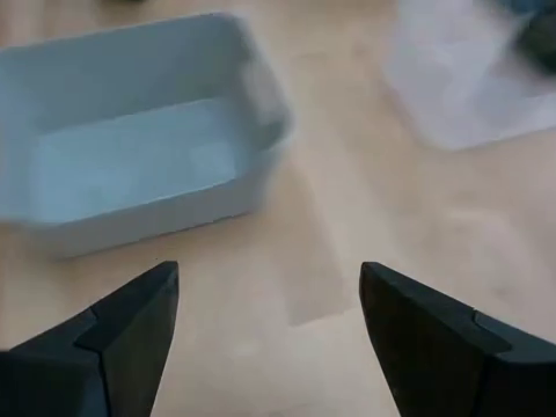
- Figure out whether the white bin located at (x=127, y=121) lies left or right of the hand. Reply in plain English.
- Left, as far as I can tell.
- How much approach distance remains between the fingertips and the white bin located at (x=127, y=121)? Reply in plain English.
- Still 24 centimetres.
